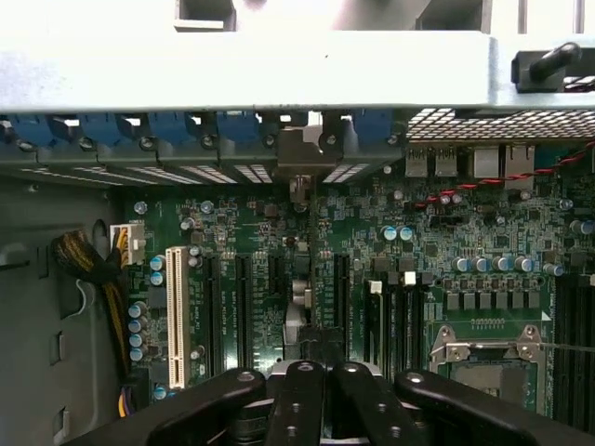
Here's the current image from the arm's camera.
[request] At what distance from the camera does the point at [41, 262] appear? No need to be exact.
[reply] Around 164 mm.
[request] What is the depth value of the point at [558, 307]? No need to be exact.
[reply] Around 235 mm.
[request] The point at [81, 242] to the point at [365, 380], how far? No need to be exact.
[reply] Around 139 mm.
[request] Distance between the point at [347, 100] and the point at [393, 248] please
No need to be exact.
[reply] Around 166 mm.
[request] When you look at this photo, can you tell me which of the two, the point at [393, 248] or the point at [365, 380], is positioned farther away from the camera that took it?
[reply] The point at [393, 248].
